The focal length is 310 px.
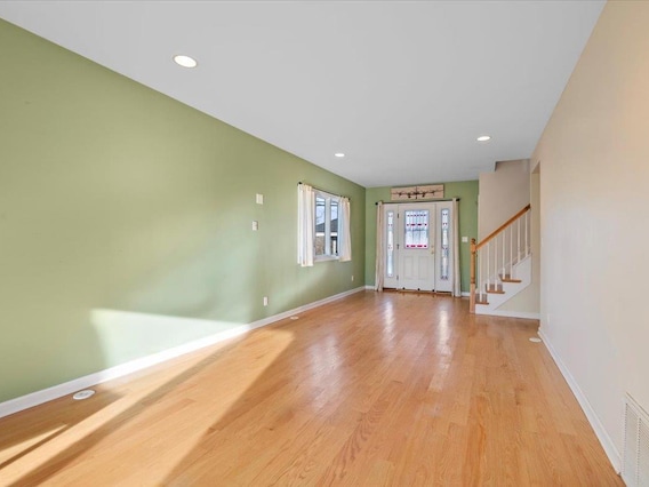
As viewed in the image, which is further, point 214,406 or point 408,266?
point 408,266

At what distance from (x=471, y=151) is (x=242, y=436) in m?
4.67

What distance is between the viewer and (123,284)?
108 inches

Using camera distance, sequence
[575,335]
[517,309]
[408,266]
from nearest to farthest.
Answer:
[575,335]
[517,309]
[408,266]

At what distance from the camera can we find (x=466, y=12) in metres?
1.89

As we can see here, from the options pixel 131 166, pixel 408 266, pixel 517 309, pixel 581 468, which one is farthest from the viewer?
pixel 408 266

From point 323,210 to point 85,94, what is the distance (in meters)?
4.13

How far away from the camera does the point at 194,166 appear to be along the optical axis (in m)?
3.39

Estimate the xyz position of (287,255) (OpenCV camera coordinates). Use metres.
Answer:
(-0.57, 0.19, 4.87)

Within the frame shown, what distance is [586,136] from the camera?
2064mm

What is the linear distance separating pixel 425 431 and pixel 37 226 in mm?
2939

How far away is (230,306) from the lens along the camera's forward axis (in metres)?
3.80

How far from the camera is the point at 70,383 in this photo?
239cm

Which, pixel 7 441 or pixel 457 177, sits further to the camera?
pixel 457 177

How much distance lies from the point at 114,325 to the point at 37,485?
51.2 inches

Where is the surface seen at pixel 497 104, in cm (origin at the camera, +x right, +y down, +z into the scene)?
(177, -141, 311)

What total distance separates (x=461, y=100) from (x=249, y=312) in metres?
3.45

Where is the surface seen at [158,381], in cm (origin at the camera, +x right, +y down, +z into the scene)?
(-137, 114, 262)

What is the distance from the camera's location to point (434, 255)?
7.07 meters

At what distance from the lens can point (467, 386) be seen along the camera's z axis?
2439 mm

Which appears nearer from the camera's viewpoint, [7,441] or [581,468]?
[581,468]

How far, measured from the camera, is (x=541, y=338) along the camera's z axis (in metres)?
3.64

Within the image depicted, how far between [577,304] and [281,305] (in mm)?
3581
